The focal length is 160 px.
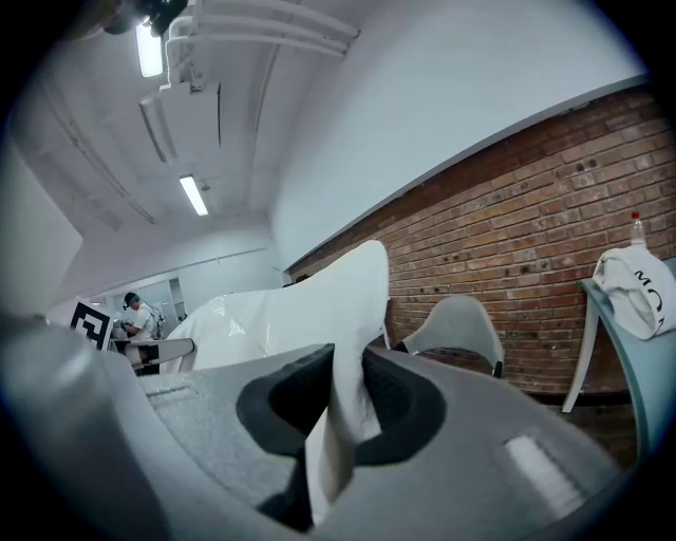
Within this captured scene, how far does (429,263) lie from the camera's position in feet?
3.054

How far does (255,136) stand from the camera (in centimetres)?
170.4

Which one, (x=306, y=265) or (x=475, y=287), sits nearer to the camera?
(x=475, y=287)

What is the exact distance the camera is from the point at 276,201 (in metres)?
3.004

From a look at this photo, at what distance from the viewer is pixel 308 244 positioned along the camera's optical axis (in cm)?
208.0

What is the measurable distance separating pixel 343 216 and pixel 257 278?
320.7 centimetres

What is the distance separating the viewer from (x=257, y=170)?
241.6 cm

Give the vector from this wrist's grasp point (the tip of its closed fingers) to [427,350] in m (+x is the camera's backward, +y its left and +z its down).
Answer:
(-0.653, -0.488, 0.409)

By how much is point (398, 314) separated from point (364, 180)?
105.9 centimetres

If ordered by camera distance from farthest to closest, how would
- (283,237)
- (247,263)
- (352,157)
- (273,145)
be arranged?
(247,263) > (283,237) > (273,145) > (352,157)

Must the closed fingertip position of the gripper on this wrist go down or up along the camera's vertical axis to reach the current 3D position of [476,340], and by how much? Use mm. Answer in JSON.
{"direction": "down", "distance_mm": 287}

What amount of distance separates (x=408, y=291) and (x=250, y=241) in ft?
12.621

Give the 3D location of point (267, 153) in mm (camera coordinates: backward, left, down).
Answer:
(-2113, 1155, -1804)

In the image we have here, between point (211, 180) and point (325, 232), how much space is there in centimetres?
245.3

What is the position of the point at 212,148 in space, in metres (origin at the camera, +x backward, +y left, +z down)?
(-1.568, 1.779, -1.653)

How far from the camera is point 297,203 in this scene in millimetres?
2096

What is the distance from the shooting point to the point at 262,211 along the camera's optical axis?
3916 millimetres

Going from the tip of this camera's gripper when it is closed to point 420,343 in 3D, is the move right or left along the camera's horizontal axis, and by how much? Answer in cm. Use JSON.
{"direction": "right", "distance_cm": 44.7}

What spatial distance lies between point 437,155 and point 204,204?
135.34 inches

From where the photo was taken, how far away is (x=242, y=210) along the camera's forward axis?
356.0cm

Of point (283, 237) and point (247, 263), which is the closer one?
point (283, 237)

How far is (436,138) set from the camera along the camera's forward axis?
56.7cm

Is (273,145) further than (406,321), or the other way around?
(273,145)

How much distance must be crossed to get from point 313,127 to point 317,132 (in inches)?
5.34

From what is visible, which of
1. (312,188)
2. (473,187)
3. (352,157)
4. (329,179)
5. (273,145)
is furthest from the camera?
(273,145)

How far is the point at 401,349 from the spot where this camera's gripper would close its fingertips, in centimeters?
84.1

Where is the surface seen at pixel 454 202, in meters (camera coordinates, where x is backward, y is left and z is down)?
(-0.710, -0.609, -0.342)
